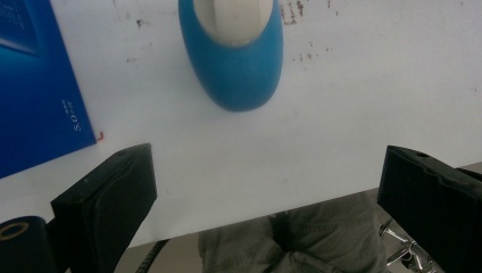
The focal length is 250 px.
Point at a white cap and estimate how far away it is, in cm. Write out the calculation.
Location: (233, 19)
Edges: (200, 23), (266, 23)
Size in the image = 266 - 200 = 66 px
Real size: about 2.7 cm
Depth = focal length * real size / size in the image = 250 * 2.7 / 66 = 10.2 cm
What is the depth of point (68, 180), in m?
0.292
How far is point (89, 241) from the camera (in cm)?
6.1
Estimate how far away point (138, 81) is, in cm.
28.0
